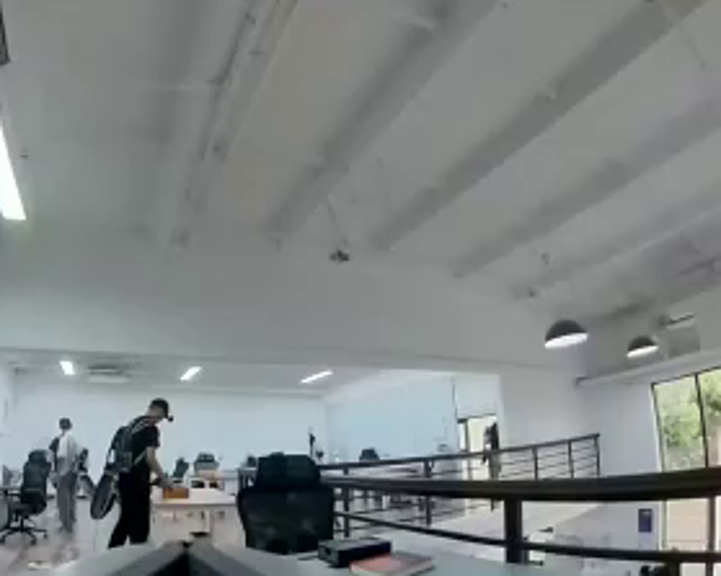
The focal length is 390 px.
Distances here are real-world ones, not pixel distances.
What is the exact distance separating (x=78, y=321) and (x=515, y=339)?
6043 millimetres

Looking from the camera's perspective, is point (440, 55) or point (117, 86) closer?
point (117, 86)

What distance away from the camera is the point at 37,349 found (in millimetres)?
2717

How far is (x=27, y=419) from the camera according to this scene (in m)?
3.656

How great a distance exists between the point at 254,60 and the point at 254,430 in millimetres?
4606

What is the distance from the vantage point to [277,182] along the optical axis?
3.747 meters

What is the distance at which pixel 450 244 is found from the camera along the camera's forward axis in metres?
5.411

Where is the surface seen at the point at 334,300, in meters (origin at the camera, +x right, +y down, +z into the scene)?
(-0.297, 0.149, 4.770)

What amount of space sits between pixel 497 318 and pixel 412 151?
3344 mm

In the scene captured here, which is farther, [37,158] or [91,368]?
[91,368]

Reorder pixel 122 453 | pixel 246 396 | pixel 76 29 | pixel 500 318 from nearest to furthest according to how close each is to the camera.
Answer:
pixel 76 29 → pixel 122 453 → pixel 246 396 → pixel 500 318

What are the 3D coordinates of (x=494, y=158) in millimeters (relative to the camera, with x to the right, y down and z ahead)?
(1334, -1238, 4013)

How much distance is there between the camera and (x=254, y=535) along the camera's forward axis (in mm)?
1533

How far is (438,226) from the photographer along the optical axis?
503.3 centimetres

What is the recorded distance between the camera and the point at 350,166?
11.742 feet

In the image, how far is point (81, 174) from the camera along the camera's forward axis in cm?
269.7

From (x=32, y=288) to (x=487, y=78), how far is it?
4462mm

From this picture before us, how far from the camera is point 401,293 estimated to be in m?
5.417

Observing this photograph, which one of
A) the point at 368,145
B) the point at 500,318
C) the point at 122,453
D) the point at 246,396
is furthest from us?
the point at 500,318

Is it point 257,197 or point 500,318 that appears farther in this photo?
point 500,318

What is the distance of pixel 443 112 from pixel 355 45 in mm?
1087

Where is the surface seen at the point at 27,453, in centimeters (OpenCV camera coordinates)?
(-421.7, 214.3, 349.6)

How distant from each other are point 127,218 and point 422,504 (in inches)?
193.35
